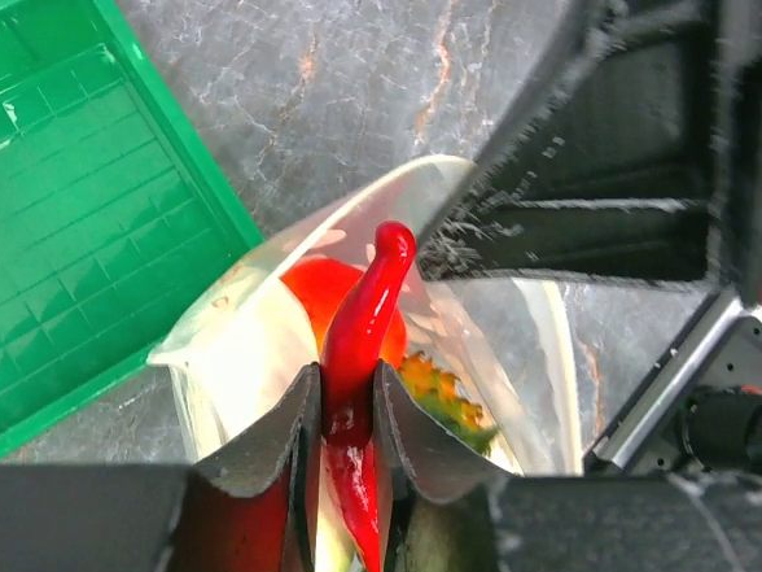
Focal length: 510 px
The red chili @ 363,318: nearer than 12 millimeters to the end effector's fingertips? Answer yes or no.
No

